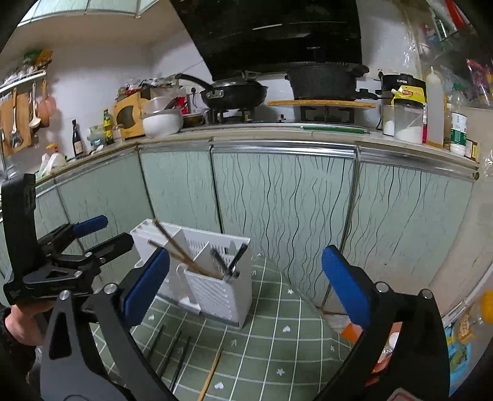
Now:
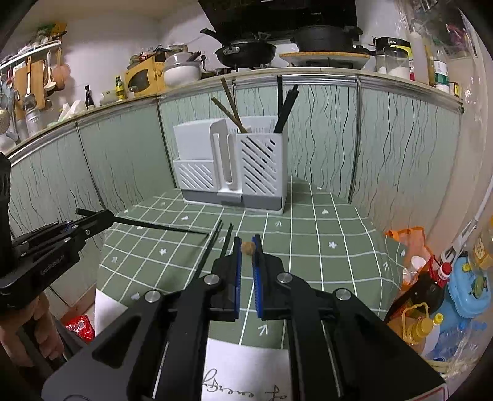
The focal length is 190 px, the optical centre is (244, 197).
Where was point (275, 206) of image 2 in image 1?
[232, 324]
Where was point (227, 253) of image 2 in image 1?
[183, 367]
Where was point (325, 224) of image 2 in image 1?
[281, 346]
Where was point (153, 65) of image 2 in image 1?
[139, 102]
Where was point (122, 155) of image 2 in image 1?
[103, 209]
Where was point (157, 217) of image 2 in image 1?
hidden
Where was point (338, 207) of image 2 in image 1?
[303, 322]
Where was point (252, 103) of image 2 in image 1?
[231, 172]
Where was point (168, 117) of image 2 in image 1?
[149, 169]
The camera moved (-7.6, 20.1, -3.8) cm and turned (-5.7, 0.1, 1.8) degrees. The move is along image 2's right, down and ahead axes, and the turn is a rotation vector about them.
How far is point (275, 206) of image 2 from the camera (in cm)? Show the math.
Match in image 1: (232, 324)
Lens distortion: too large to triangulate
Depth ≈ 37.4 cm
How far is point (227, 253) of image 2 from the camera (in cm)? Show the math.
Match in image 1: (183, 367)
Lens distortion: too large to triangulate
Depth ≈ 30.0 cm
